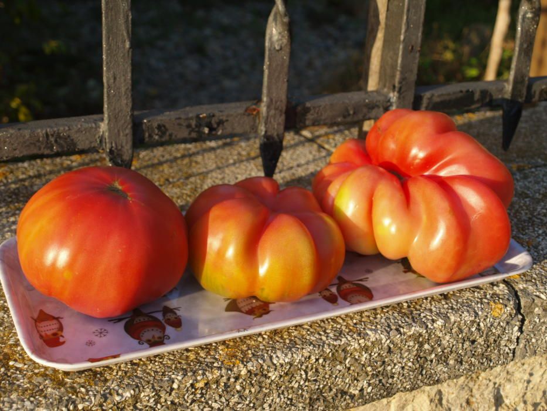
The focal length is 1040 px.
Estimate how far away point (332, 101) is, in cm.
85.0
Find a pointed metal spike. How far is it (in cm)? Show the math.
Pixel: (510, 121)
Edge pixels: (505, 150), (513, 100)
Span in the image = sqrt((513 - 505)^2 + (150 - 100)^2) = 51 px
Real span ≈ 4.5 cm
Distance from the camera = focal length * real span / span in the image = 1040 * 4.5 / 51 = 91.8 cm
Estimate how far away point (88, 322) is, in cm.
67.9
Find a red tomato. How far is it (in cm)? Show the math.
Pixel: (420, 195)
Edge pixels: (330, 160), (510, 231)
Span in the image = sqrt((510 - 330)^2 + (231 - 160)^2) = 193 px
Real span ≈ 13.5 cm
Distance from the camera = focal length * real span / span in the image = 1040 * 13.5 / 193 = 72.7 cm
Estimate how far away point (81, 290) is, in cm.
65.9
